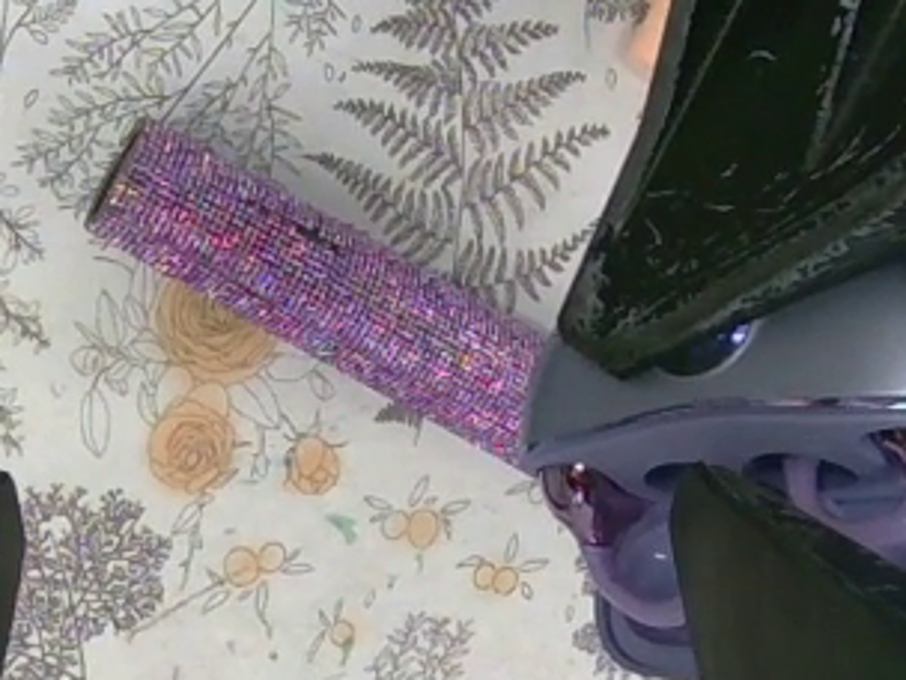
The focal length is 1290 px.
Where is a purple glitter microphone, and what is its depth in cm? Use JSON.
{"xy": [314, 269], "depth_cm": 35.9}
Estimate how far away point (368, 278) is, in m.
0.365
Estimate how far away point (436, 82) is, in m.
0.401
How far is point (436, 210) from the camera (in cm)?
40.8
